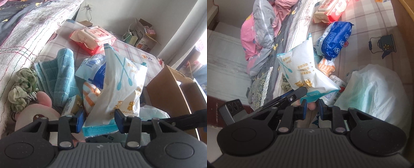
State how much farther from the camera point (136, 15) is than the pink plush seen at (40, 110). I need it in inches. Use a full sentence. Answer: The camera's distance to point (136, 15) is greater than its distance to the pink plush seen at (40, 110) by 58.9 inches.
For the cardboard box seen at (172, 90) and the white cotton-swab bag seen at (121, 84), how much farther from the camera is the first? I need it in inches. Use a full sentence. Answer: The depth of the cardboard box seen at (172, 90) exceeds that of the white cotton-swab bag seen at (121, 84) by 6.0 inches.
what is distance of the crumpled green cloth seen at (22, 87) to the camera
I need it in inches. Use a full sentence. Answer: The camera's distance to the crumpled green cloth seen at (22, 87) comes out to 5.6 inches.
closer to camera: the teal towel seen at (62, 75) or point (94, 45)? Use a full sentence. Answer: In the depth comparison of the teal towel seen at (62, 75) and point (94, 45), the closer one is the teal towel seen at (62, 75).
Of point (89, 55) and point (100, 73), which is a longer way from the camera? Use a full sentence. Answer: Of point (89, 55) and point (100, 73), the one sitting further away is point (89, 55).
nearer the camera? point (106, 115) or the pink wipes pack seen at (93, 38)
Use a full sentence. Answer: Of point (106, 115) and the pink wipes pack seen at (93, 38), the shallower in depth is point (106, 115).
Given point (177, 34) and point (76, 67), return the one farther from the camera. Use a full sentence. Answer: Between point (177, 34) and point (76, 67), the more distant from the lens is point (177, 34).
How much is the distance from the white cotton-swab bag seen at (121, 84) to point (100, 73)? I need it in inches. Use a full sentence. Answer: As the crow flies, the white cotton-swab bag seen at (121, 84) to point (100, 73) is 5.1 inches.
